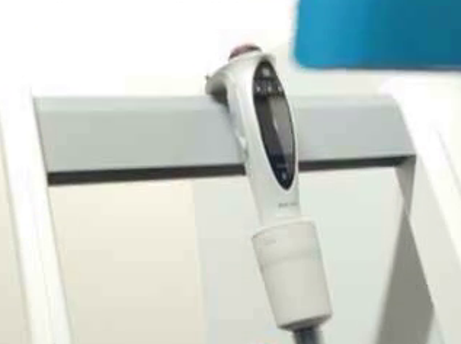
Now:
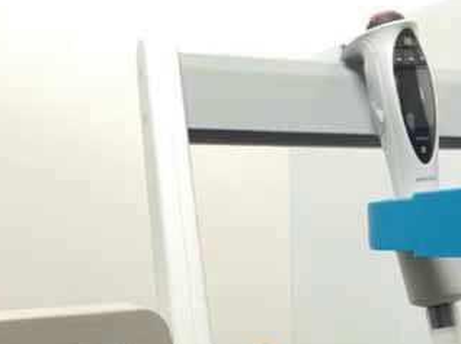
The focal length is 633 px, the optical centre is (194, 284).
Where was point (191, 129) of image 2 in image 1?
[50, 173]
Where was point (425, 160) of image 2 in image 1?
[286, 186]
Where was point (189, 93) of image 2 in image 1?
[48, 137]
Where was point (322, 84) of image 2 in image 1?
[186, 118]
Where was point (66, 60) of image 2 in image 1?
out of view
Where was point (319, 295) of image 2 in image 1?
[231, 320]
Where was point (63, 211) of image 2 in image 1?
out of view
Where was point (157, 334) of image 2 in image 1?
out of view
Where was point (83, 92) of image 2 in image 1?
out of view
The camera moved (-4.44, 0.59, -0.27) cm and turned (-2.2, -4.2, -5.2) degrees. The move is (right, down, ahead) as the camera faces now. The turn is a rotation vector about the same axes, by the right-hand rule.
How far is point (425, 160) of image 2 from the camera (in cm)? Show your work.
Same point in image 1: (286, 186)
Lens distortion: small
With the camera's turn undone = (286, 186) rotated by (2.2, 4.2, 5.2) degrees = (345, 170)
Parallax in x = 345 − 425 = -80 px
Pixels from centre = 345 − 194 = 151 px
Depth = (focal length × move right − pixels from centre × move ahead) ÷ parallax = (633 × (-4.44) − 151 × (-0.27)) ÷ (-80) = (-2810.52 − (-40.77)) ÷ (-80) = -2769.75 ÷ (-80) = 34.6 cm
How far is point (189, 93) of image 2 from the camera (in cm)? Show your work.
Same point in image 1: (48, 137)
Lens distortion: small
With the camera's turn undone = (48, 137) rotated by (2.2, 4.2, 5.2) degrees = (110, 103)
Parallax in x = 110 − 189 = -79 px
Pixels from centre = 110 − 194 = -84 px
Depth = (focal length × move right − pixels from centre × move ahead) ÷ parallax = (633 × (-4.44) − (-84) × (-0.27)) ÷ (-79) = (-2810.52 − 22.68) ÷ (-79) = -2833.2 ÷ (-79) = 35.9 cm
